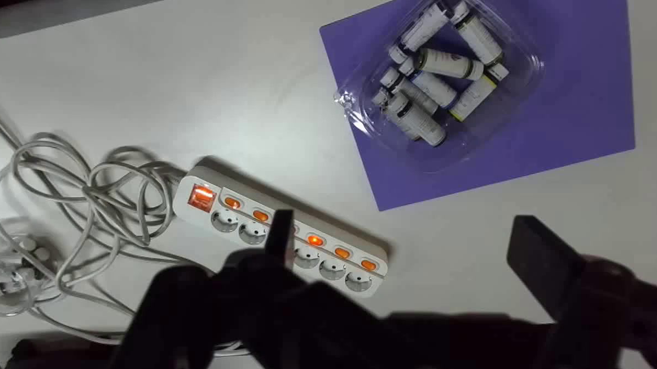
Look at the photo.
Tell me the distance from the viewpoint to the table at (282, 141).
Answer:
21.5 inches
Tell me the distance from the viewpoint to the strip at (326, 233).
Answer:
22.2 inches
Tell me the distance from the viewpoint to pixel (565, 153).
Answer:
20.3 inches
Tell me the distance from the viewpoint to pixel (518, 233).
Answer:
6.1 inches
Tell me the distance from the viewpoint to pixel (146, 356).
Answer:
3.2 inches
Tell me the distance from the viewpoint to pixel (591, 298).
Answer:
3.8 inches
